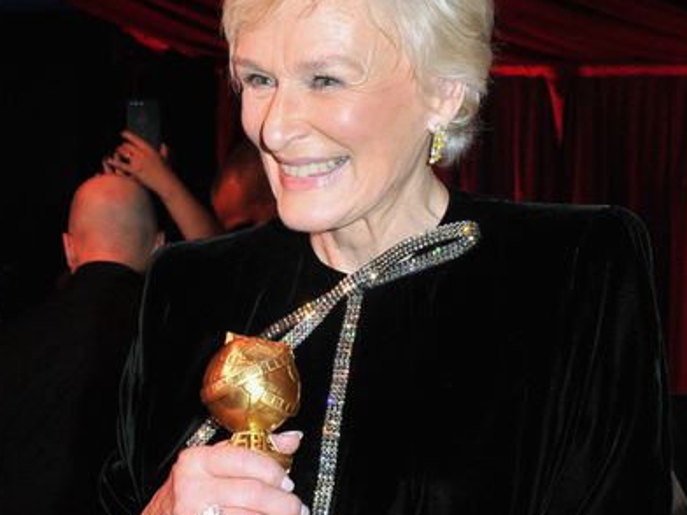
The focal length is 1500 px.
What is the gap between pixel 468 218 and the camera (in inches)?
51.9

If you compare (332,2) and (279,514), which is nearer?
(279,514)

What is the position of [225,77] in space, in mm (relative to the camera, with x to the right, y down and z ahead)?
(-550, -833, 7043)

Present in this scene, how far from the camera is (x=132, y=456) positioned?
1.33m

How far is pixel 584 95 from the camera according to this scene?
6938 mm

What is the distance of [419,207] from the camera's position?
1.30m

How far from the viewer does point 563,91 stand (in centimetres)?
698

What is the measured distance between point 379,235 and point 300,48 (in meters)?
0.19

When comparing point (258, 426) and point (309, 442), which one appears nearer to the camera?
point (258, 426)

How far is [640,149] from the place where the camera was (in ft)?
22.5

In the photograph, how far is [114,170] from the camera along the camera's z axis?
4367mm

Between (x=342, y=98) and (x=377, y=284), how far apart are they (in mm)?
186

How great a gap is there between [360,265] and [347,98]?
0.62ft

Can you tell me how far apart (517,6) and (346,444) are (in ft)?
15.6

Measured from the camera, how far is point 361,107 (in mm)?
1200

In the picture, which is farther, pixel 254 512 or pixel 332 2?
pixel 332 2

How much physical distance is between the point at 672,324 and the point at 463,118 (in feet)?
18.6

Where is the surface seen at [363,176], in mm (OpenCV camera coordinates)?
(16, -66, 1224)

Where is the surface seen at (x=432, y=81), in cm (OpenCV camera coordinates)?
(7, -15, 125)

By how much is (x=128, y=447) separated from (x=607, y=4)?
4.61 m

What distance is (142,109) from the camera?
15.3 ft
